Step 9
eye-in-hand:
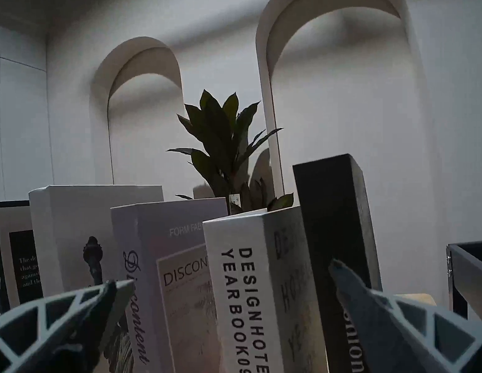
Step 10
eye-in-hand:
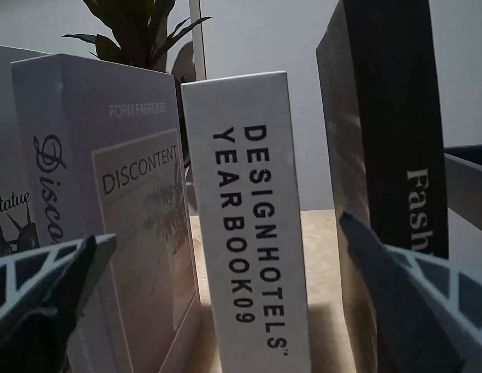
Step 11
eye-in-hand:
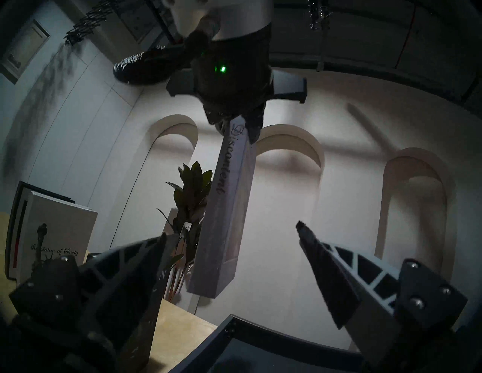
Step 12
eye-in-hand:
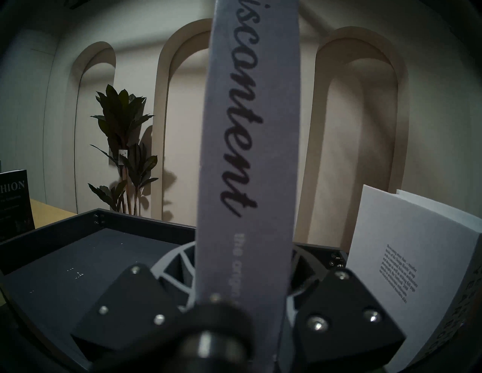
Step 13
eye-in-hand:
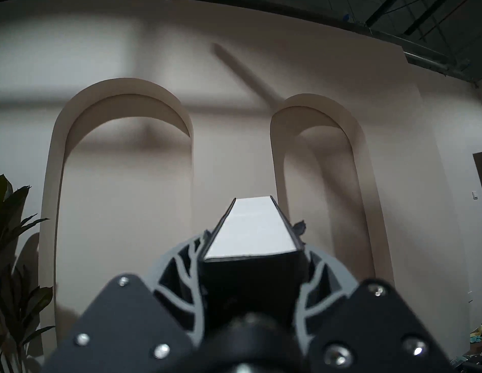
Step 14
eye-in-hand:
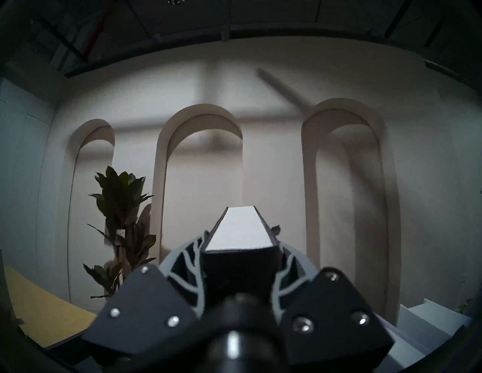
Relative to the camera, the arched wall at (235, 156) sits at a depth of 1.74 m.
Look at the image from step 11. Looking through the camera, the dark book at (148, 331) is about 0.30 m away.
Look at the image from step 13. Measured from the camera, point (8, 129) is 1.21 m away.
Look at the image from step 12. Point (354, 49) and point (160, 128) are 1.87 m apart.
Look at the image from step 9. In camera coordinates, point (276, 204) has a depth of 1.53 m.
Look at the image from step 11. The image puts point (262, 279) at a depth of 1.55 m.
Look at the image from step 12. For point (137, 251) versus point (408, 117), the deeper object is point (408, 117).
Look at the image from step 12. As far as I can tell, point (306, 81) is 1.27 m from the camera.
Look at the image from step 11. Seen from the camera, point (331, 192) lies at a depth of 1.46 m.
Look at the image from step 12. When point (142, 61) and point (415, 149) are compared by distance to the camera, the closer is point (415, 149).
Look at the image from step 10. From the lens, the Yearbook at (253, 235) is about 0.16 m away.
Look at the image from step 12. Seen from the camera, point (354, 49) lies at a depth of 1.32 m.
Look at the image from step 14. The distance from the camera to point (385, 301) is 1.34 m.
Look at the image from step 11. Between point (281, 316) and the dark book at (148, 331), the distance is 1.46 m.
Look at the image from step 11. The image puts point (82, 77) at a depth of 1.60 m.
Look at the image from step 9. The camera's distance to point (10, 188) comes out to 1.87 m.
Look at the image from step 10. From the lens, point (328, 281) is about 0.40 m away.
